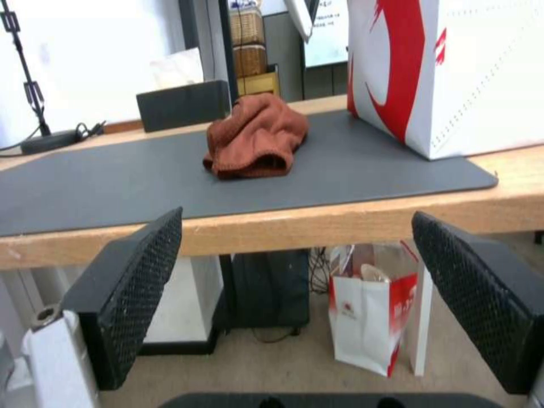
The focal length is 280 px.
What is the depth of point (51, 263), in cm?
25.6
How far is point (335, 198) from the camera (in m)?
0.22
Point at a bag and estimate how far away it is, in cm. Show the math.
Location: (374, 285)
Edge pixels: (329, 305), (410, 310)
Size in the image = sqrt((410 - 329)^2 + (310 - 305)^2) = 81 px
True size ≈ 27.5 cm
Depth = focal length * true size / size in the image = 280 * 27.5 / 81 = 95.1 cm
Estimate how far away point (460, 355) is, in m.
0.98
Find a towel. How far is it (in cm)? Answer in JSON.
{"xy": [254, 143], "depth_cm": 30.4}
